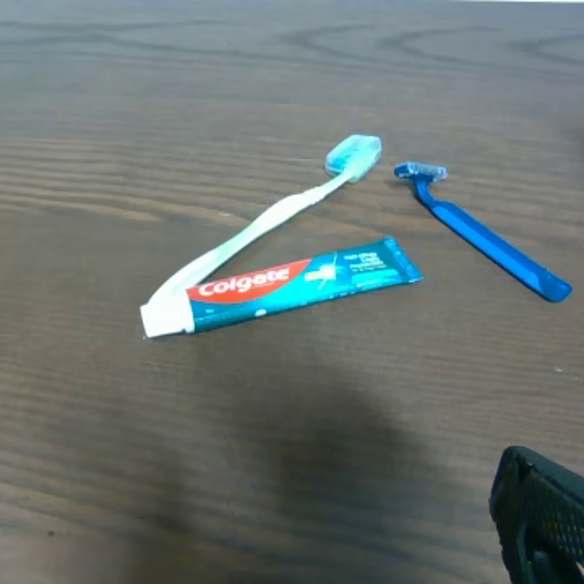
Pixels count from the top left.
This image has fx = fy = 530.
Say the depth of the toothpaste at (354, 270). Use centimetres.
Around 27 centimetres.
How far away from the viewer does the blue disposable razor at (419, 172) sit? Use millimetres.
Close to 324 millimetres.
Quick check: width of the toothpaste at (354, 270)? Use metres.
I'd put it at 0.02 metres.
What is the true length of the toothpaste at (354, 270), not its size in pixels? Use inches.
Probably 6 inches.
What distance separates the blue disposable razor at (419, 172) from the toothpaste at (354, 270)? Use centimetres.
10 centimetres
